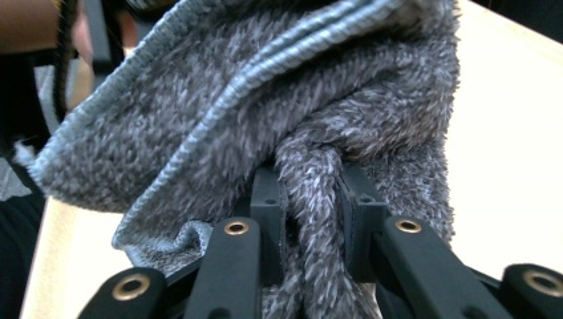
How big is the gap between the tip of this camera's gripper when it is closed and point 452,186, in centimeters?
16.9

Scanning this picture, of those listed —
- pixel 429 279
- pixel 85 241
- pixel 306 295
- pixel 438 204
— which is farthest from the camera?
pixel 85 241

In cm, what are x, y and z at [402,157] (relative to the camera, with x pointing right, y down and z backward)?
(4.2, -0.1, -9.9)

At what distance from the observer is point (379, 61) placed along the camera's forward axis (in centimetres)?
8.3

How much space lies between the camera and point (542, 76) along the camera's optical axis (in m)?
0.329

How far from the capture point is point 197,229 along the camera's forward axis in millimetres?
89

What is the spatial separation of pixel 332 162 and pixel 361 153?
0.012 metres

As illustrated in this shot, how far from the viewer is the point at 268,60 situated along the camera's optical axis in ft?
0.247

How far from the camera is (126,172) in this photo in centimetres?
8.6

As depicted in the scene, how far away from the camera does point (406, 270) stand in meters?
0.056

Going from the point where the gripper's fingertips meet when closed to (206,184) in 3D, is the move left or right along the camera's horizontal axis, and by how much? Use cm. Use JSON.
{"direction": "left", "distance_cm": 3.1}

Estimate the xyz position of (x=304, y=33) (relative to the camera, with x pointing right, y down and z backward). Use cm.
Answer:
(0.6, -3.2, -7.5)

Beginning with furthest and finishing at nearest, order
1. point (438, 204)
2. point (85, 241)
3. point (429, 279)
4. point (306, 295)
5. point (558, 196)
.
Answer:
point (558, 196) > point (85, 241) > point (438, 204) > point (306, 295) > point (429, 279)

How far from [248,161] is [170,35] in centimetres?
4.1

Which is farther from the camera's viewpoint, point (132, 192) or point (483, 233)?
point (483, 233)

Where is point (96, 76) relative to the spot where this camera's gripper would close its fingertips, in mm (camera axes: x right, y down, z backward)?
(-90, -43, -14)

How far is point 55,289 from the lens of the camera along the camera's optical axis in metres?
0.172

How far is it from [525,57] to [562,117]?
11.9cm

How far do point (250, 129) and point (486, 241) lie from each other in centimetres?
19.6

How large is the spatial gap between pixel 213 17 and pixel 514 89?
14.22 inches

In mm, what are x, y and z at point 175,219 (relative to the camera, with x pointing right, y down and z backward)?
(-33, 19, -89)

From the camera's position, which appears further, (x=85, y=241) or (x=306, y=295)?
(x=85, y=241)

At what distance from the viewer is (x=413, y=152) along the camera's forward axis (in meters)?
0.101

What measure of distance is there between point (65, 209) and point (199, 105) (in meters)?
0.192

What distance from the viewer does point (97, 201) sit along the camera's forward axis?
8.9 cm

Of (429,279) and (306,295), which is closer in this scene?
(429,279)

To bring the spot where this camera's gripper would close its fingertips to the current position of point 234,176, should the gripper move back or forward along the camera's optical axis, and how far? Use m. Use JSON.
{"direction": "back", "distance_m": 0.024}
